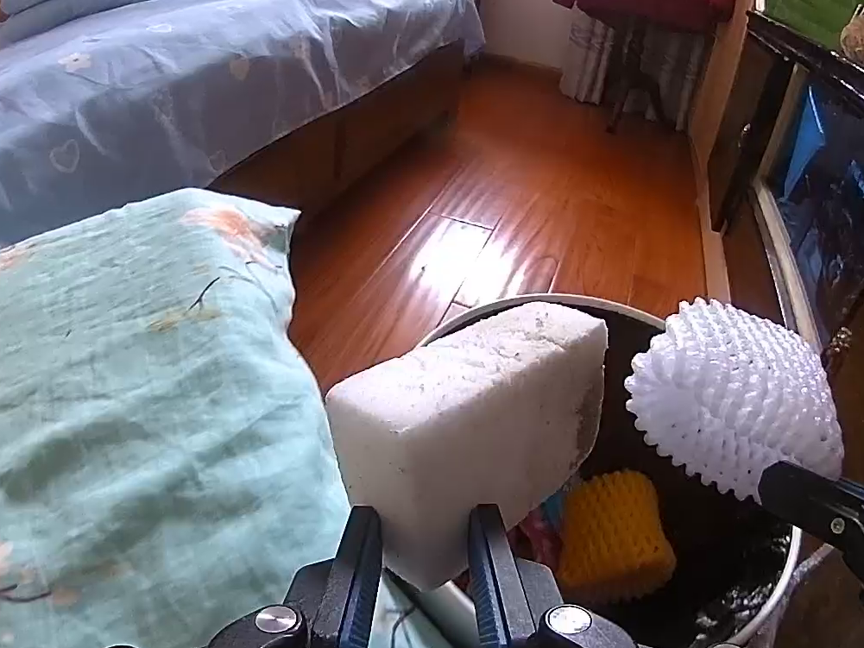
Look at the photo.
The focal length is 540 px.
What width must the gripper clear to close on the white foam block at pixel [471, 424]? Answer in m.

Around 0.048 meters.

